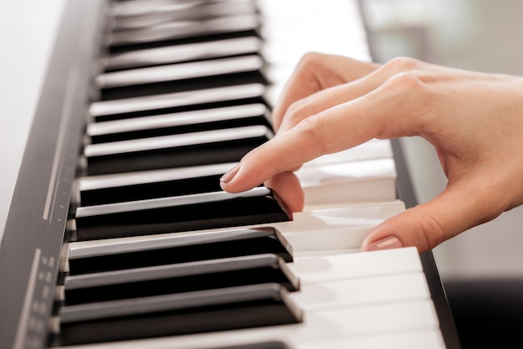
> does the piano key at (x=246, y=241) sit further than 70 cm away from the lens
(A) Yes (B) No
(B)
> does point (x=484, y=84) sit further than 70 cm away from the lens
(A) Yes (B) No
(B)
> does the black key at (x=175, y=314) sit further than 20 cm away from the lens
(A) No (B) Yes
(B)
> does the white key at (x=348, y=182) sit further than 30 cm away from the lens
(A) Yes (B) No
(A)
